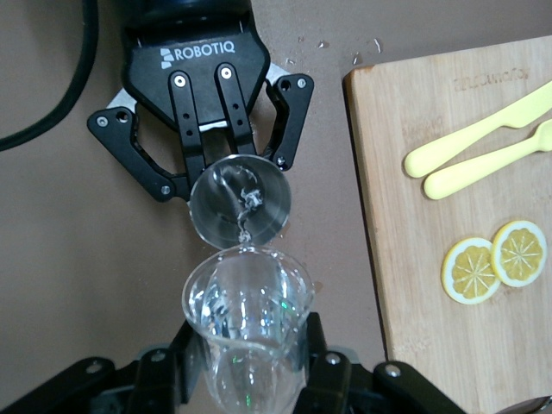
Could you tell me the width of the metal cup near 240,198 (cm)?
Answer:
around 4.8 centimetres
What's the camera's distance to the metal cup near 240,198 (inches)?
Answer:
around 6.3 inches
